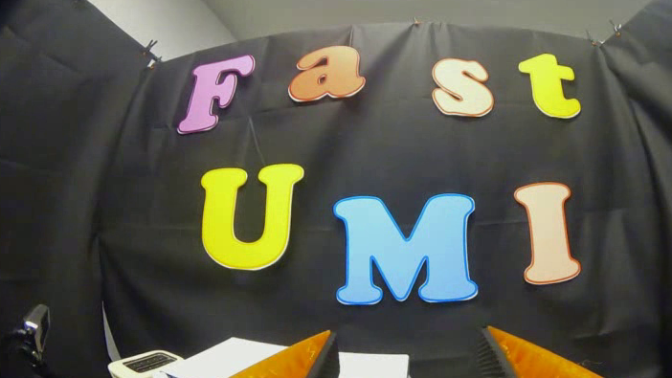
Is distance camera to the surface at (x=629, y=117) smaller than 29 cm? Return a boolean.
false
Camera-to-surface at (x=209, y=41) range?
approx. 207.4 cm
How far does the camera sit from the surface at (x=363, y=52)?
approx. 89.8 cm
